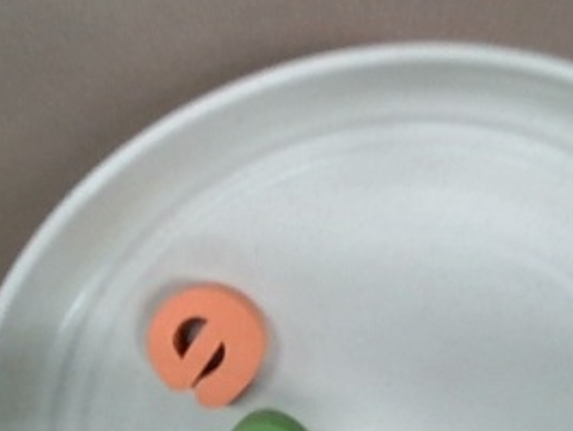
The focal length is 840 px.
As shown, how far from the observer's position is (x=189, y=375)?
0.19m

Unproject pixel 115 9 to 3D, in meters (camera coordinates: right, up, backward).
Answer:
(-0.036, 0.044, -0.185)

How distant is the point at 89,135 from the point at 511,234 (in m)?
0.10

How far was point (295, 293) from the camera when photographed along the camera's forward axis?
0.19 m

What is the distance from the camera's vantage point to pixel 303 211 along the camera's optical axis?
182mm

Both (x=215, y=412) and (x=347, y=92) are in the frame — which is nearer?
(x=347, y=92)

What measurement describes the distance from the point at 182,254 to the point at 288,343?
31mm

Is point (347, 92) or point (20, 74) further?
point (20, 74)

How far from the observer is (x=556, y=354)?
0.19m

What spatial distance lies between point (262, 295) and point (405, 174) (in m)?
0.04

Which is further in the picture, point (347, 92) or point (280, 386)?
point (280, 386)

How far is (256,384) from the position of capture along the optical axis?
191 mm

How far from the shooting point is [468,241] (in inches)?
7.17

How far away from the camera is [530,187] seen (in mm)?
176

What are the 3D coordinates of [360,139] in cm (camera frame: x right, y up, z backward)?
(1.6, 1.6, -17.5)

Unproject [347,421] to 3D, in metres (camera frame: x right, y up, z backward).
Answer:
(0.014, -0.047, -0.192)

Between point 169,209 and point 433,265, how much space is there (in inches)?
2.30

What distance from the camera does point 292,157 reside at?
177mm

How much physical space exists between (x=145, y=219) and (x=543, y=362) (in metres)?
0.09

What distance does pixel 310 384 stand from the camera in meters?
0.19

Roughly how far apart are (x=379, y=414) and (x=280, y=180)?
59 mm
